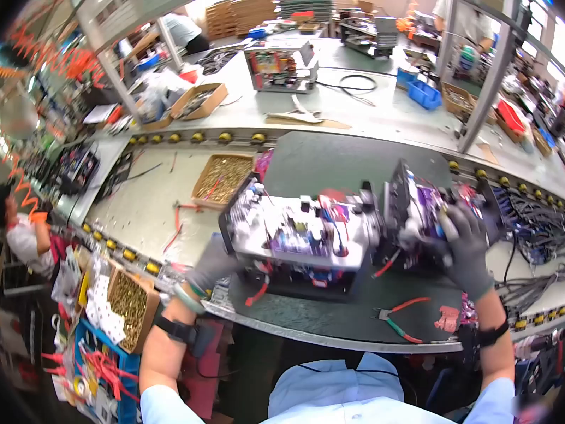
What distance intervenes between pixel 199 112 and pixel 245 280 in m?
0.75

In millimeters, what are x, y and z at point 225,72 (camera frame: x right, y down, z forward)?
(-363, -865, 1108)

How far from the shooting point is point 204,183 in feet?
2.43

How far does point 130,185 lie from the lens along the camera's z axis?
2.847 ft

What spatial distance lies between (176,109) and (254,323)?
3.241 ft

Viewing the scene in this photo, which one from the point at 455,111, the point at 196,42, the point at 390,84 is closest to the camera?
the point at 455,111

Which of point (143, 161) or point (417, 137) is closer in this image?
point (417, 137)

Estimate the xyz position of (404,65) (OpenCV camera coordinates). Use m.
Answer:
(0.733, -0.882, 0.930)

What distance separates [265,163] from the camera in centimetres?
73.1

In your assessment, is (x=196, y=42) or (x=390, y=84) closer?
(x=390, y=84)

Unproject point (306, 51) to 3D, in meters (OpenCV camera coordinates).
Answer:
(0.087, -0.609, 0.654)

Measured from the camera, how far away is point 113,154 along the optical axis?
913mm

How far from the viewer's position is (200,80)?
1.06 m

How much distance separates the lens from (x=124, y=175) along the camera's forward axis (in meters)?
0.91

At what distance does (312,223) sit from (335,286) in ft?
0.56

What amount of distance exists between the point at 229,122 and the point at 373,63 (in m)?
0.90

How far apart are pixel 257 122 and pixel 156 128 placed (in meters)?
0.55

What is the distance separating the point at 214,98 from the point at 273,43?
1.192 ft

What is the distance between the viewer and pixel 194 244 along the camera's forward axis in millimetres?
669

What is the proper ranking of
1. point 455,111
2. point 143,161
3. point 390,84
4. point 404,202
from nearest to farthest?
point 404,202
point 455,111
point 390,84
point 143,161

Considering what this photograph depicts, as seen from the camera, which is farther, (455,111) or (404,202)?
(455,111)

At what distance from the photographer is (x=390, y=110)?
720mm

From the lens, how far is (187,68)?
1.01 meters
